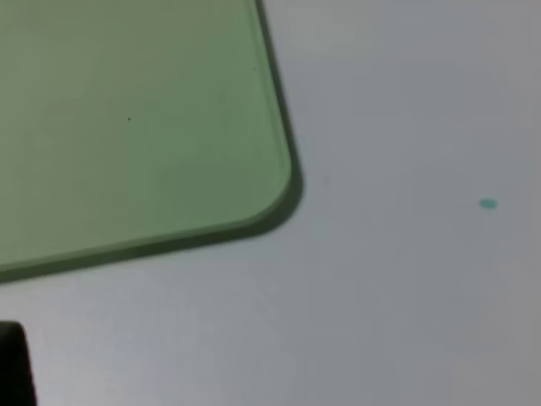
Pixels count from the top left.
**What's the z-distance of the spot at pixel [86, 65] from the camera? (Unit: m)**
0.461 m.

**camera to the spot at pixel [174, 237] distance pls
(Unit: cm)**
39.9 cm.

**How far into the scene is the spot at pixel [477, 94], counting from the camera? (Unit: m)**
0.434 m.

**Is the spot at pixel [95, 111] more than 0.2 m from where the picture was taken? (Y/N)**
Y.

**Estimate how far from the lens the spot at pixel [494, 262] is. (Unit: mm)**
383 mm.

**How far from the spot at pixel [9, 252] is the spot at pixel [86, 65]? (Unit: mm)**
124 mm.

